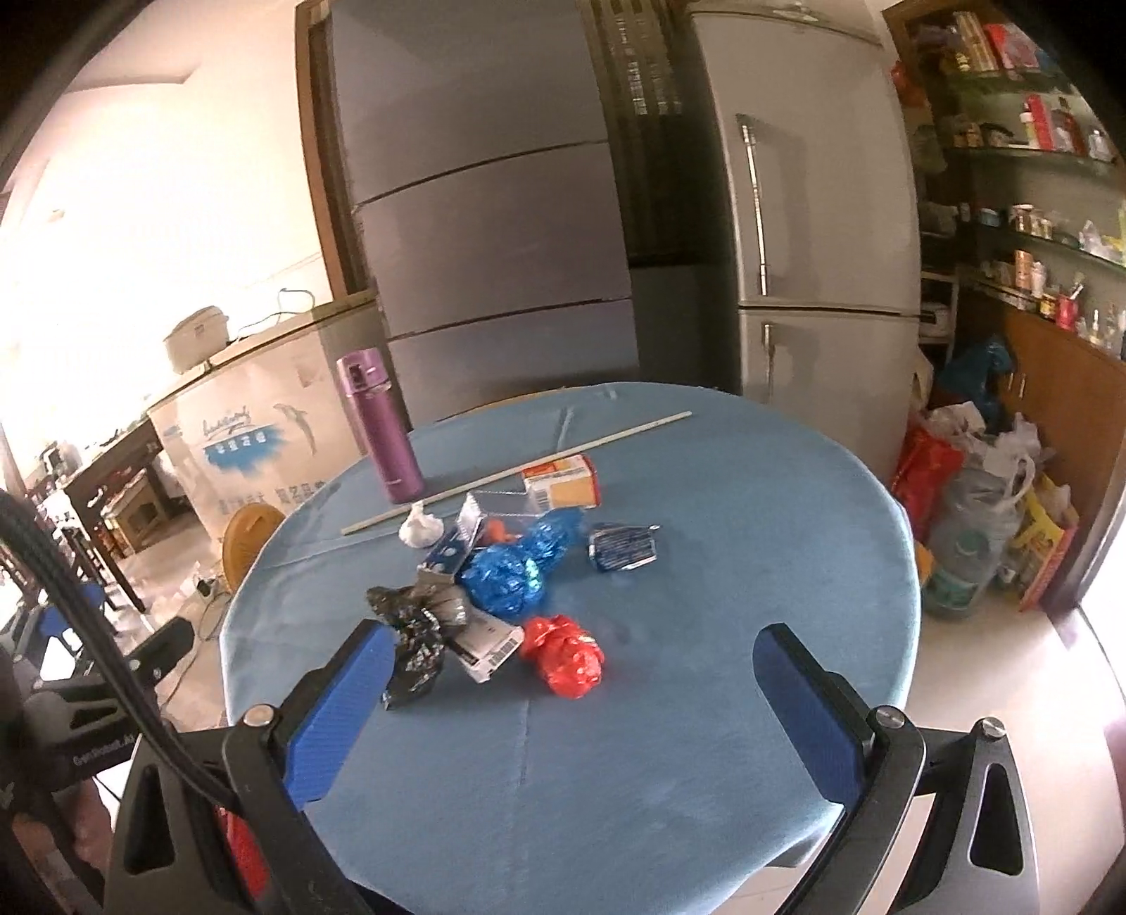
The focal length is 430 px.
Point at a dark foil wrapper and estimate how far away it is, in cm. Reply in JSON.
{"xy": [623, 547], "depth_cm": 41.3}
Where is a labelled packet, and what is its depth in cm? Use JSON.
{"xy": [486, 645], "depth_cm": 30.4}
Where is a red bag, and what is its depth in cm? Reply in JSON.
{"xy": [567, 655], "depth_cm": 29.0}
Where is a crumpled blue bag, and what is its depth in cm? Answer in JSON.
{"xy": [518, 571], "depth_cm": 36.5}
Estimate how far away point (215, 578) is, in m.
1.481
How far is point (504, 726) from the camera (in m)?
0.294
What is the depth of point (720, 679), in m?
0.301
